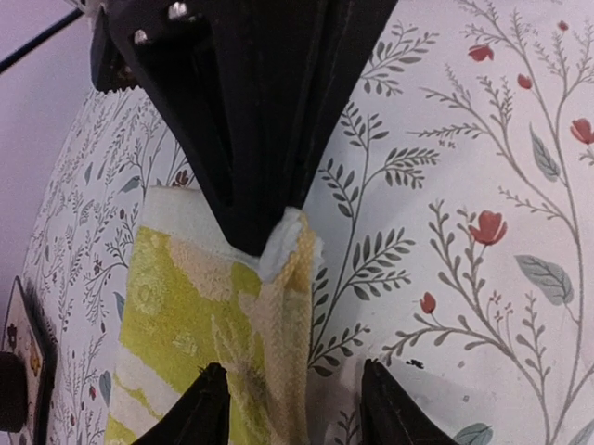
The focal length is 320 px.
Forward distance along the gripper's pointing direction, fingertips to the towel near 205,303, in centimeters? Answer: The towel near 205,303 is 3.2 cm ahead.
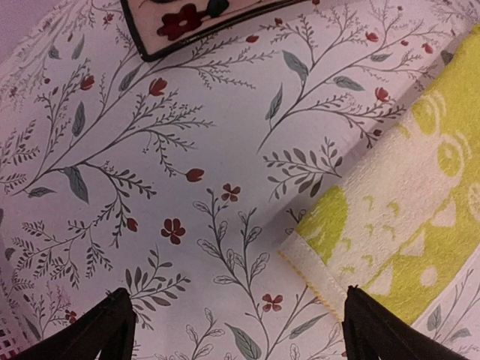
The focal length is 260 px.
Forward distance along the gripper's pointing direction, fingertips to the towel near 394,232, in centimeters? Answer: The towel near 394,232 is 4.8 cm ahead.
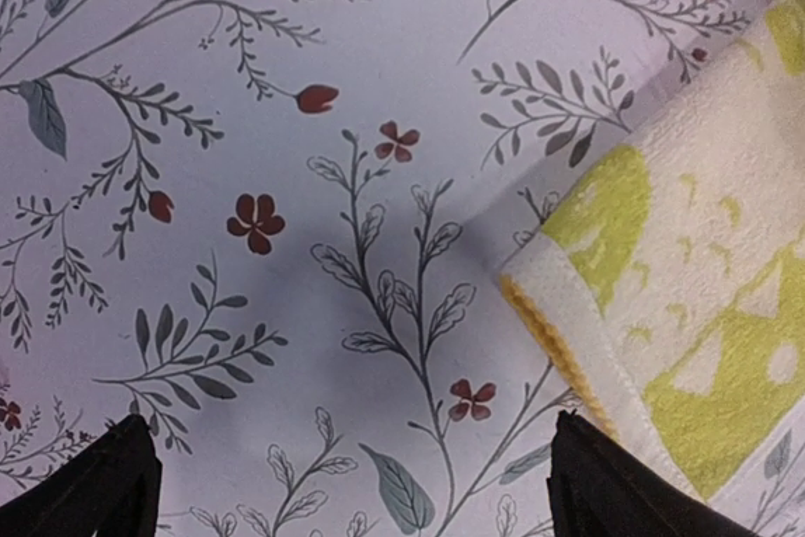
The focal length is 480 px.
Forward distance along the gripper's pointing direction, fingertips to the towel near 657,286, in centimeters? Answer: The towel near 657,286 is 3.1 cm ahead.
